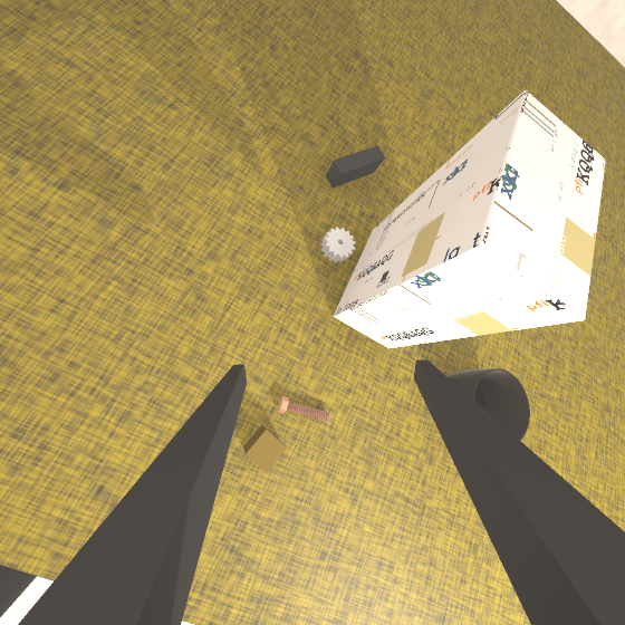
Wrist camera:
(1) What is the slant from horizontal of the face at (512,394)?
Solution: 89 deg.
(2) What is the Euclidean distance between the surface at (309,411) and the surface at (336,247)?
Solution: 16.4 cm.
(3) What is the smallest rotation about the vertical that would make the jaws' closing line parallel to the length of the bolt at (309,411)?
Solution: 17 deg.
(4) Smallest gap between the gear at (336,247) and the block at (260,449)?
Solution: 17.6 cm.
